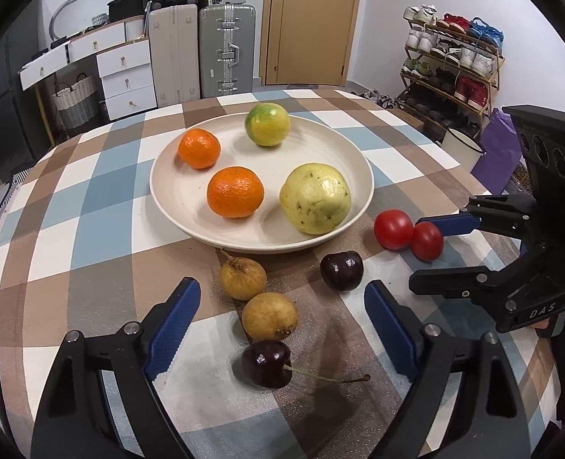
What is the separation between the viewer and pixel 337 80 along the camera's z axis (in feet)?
7.426

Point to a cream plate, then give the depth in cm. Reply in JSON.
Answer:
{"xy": [250, 158], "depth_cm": 26.6}

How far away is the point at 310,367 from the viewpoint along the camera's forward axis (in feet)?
0.447

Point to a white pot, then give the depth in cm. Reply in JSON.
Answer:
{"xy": [462, 147], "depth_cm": 98.3}

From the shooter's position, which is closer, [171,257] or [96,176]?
[171,257]

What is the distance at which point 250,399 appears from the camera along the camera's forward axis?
0.390 feet

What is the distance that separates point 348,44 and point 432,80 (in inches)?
48.72

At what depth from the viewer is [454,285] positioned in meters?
0.135

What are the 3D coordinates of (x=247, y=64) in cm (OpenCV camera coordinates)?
(-24.4, -114.7, 131.1)

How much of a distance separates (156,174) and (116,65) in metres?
1.665

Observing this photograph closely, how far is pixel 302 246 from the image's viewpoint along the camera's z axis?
164 millimetres

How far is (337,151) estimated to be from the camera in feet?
0.901

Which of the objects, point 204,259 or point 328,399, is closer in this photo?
point 328,399

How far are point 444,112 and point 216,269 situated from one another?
192.5 cm

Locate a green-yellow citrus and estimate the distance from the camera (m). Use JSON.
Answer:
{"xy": [267, 125], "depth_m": 0.247}

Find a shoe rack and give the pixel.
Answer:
(454, 63)

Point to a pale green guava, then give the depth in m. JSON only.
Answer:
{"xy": [315, 198], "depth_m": 0.164}

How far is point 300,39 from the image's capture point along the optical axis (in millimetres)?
1739

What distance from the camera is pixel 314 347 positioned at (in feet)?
0.478

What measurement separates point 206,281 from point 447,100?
201.2 cm

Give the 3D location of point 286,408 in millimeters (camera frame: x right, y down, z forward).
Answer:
(3, 115, 117)

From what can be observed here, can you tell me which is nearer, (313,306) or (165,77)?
(313,306)
